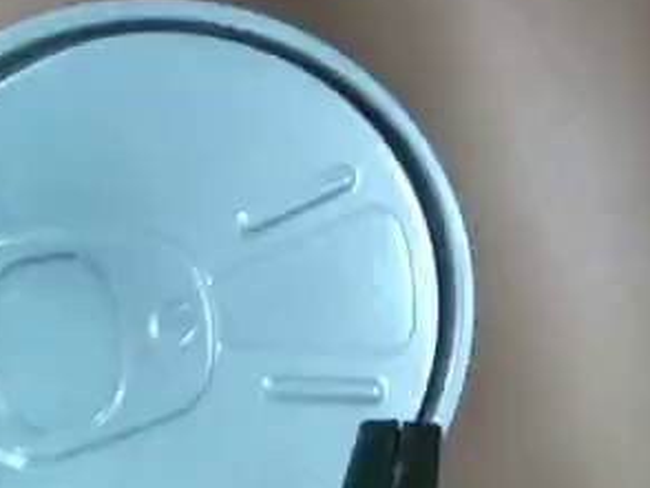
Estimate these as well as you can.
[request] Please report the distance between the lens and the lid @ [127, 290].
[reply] 22.6 cm.
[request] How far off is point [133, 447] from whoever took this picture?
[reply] 22.7 cm.
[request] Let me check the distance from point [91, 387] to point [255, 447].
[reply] 4.5 cm.
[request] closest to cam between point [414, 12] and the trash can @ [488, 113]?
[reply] Not in this picture.
